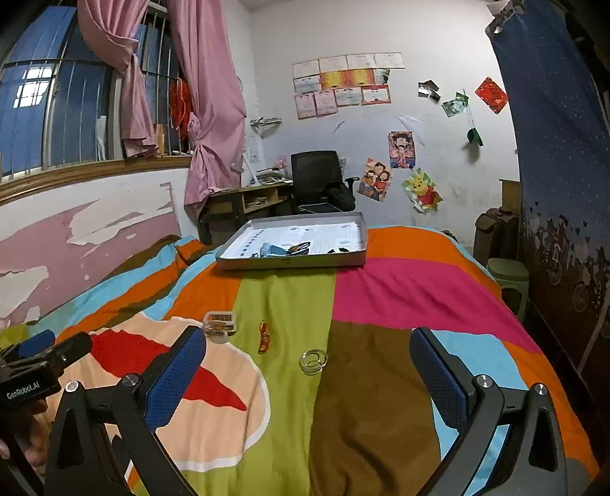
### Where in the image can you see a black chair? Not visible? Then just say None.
(317,180)

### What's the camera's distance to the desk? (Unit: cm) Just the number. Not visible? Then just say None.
141.8

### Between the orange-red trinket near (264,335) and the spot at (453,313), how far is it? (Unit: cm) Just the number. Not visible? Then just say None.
33.6

